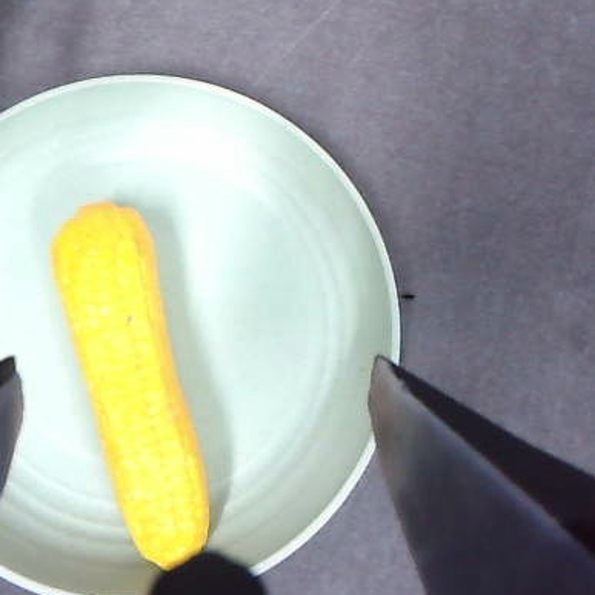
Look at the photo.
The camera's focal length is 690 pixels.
Operator: How far left/right must the TCP travel to sit in line with the plate @ (292, 260)? (in inches) Count right as positive.
Robot: 1.6
Operator: Is the corn @ (131, 383) on the gripper's right or left side?
Robot: left
Operator: How much up-down offset separates the corn @ (131, 383) from the TCP's approach line in the tool frame? (in inches) Positive means up.
Robot: -2.5
Operator: How far ahead, along the approach direction, is the corn @ (131, 383) from the gripper fingers? (in inches)
Robot: 3.8
Operator: how much further does the gripper need to advance to be level with the plate @ (292, 260)
(in inches)
Robot: 6.0
